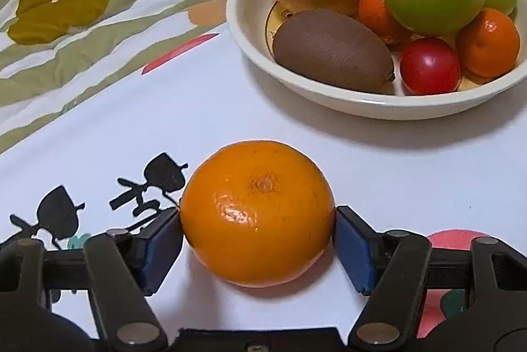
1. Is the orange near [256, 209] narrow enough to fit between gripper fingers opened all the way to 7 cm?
Yes.
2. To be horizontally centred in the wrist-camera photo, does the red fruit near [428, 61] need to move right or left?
Left.
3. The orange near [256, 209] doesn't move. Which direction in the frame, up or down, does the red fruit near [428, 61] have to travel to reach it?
Down.
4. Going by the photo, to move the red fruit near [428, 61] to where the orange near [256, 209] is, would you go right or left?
Left.
